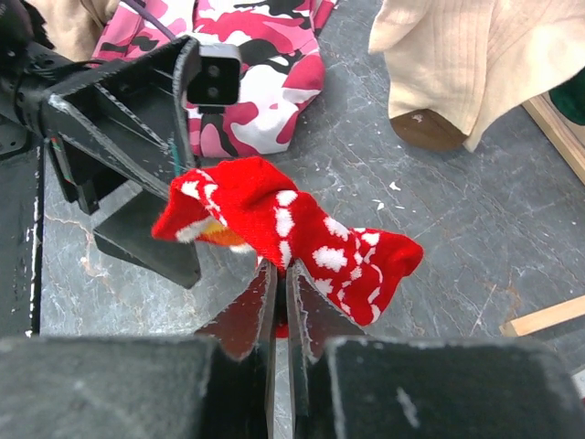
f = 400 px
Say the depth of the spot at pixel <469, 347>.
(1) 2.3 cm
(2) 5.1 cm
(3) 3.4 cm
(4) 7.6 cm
3
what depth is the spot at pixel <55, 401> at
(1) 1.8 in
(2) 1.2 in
2
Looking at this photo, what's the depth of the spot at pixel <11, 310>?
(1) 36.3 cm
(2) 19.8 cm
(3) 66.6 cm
1
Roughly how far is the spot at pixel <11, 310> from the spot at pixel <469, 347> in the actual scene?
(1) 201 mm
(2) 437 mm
2
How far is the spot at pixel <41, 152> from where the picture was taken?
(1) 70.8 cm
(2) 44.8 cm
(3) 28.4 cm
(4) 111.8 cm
2
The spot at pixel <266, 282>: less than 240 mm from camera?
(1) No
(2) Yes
2
